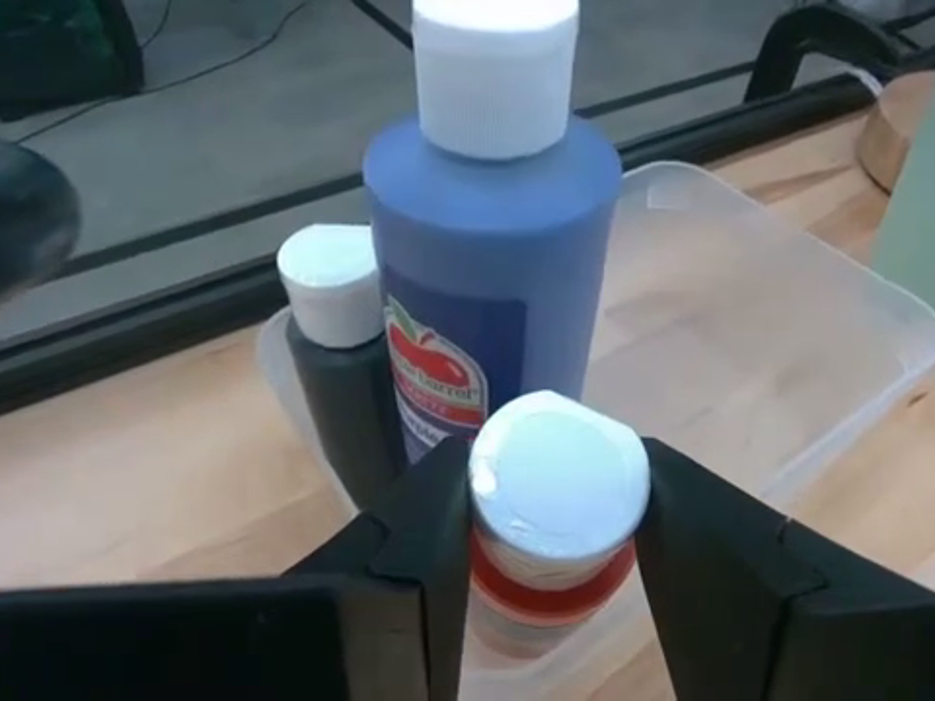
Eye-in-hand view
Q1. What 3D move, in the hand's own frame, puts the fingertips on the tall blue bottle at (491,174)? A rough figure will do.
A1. left 1 in, up 2 in and forward 1 in

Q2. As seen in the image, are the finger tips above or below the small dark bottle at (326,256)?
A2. below

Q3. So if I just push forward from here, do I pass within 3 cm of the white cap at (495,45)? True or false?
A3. false

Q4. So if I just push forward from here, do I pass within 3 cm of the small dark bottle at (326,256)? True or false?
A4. false

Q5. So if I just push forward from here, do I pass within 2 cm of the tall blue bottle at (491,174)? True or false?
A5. false

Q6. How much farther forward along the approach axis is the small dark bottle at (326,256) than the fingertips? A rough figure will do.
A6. 2 in

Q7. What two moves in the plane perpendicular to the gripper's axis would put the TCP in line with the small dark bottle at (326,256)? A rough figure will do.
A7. left 2 in and up 1 in

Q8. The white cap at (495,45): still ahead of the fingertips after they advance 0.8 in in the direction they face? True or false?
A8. false

